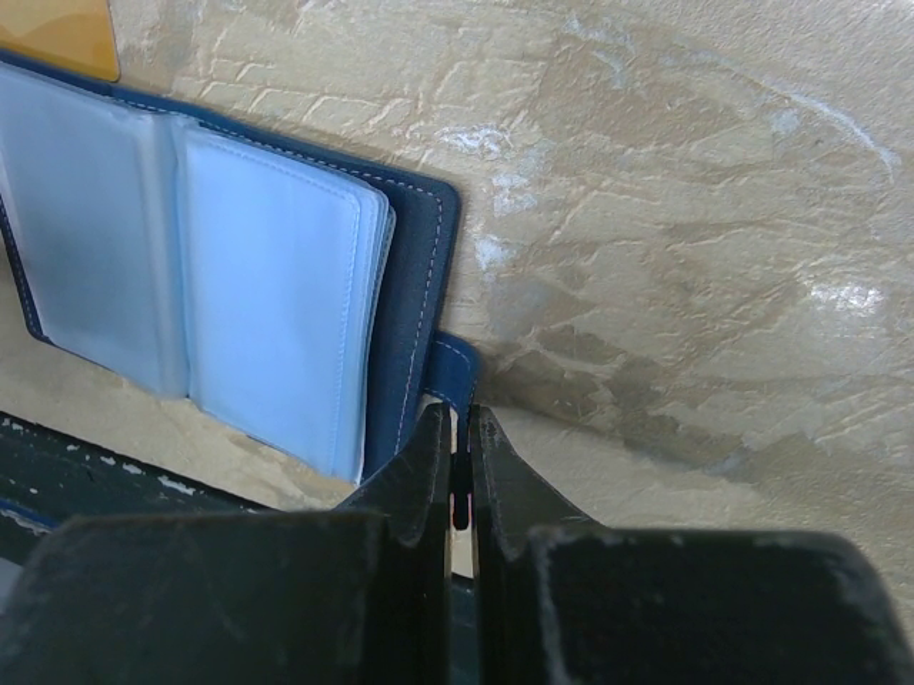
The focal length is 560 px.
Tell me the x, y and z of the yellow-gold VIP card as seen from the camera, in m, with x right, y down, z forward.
-0.109, -0.086, 0.151

